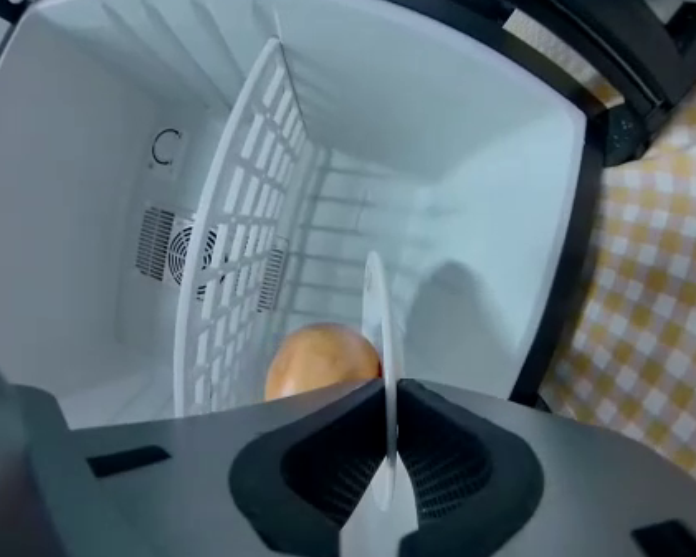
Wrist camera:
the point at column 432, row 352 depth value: 195 millimetres
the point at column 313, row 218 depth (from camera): 301 millimetres
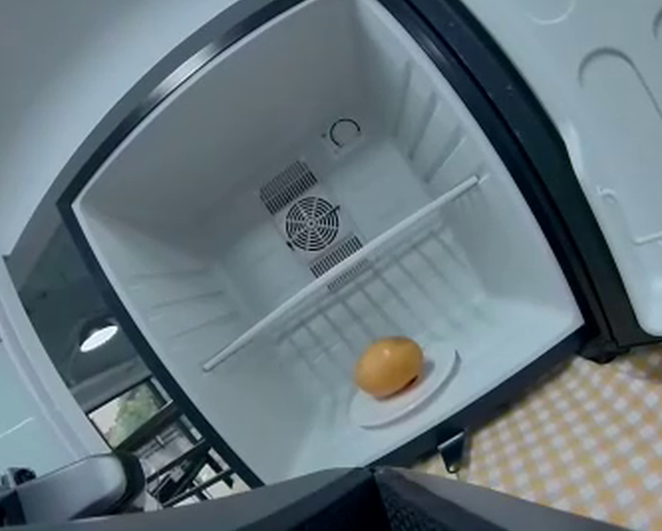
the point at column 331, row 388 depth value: 485 millimetres
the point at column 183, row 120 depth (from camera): 316 millimetres
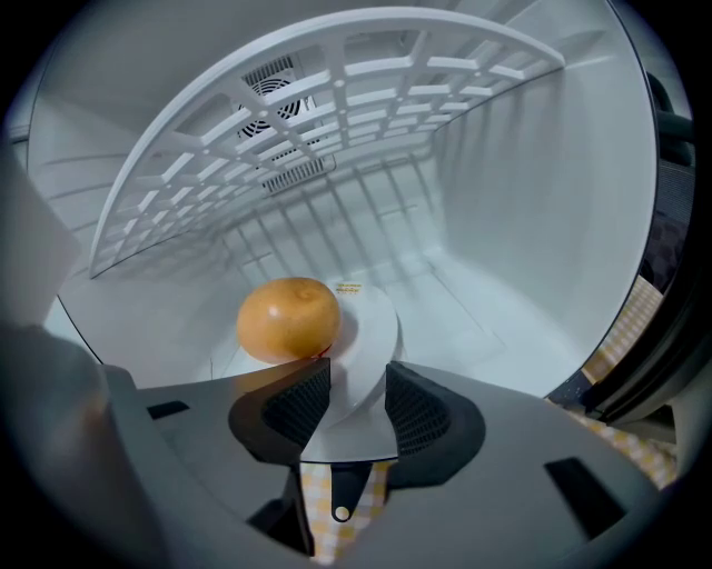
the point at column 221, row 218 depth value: 199 millimetres
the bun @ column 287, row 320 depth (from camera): 103 millimetres
